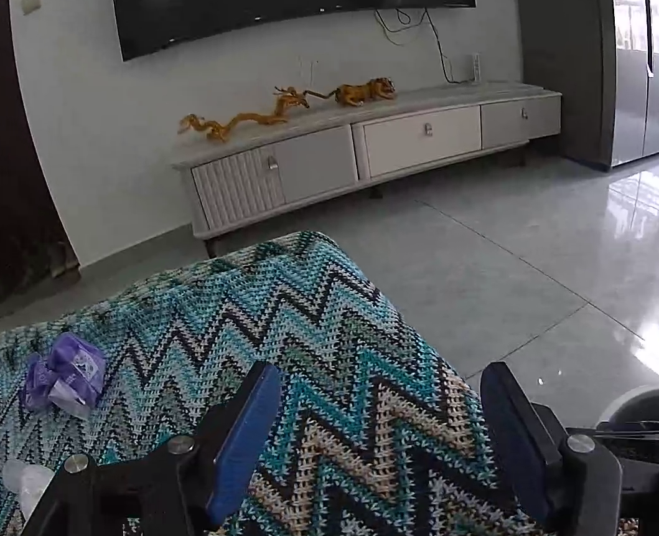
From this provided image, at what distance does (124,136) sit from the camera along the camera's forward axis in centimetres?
125.1

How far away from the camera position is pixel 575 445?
62 millimetres

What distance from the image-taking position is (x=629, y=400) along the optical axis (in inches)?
12.63

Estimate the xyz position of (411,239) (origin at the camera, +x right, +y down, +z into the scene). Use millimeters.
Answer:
(265, -92, 1230)

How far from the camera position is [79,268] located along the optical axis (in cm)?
142.9

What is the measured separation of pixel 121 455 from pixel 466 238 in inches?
45.98

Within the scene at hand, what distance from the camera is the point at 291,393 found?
20.3cm

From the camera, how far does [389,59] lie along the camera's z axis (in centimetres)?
147.4

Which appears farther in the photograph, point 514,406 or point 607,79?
point 607,79

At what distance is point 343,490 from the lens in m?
0.148

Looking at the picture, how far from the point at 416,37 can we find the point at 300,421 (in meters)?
1.737

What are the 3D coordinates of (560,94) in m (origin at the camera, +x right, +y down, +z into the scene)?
(1.131, -0.891, 1.523)

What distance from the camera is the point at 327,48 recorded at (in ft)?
4.471

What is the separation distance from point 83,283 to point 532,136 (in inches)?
87.01

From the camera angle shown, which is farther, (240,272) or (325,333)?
(240,272)

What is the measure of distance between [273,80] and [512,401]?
150.7cm

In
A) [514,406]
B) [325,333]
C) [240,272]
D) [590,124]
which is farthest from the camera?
[590,124]

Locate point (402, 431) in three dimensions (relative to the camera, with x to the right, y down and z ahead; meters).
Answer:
(0.033, 0.078, 0.168)

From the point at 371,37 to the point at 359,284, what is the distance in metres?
1.499

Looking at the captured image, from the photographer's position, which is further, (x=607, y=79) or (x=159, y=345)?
(x=607, y=79)

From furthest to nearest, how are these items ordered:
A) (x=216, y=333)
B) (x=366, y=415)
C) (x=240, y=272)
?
(x=240, y=272)
(x=216, y=333)
(x=366, y=415)

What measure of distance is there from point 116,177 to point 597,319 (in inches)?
65.53

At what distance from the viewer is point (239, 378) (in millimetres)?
221
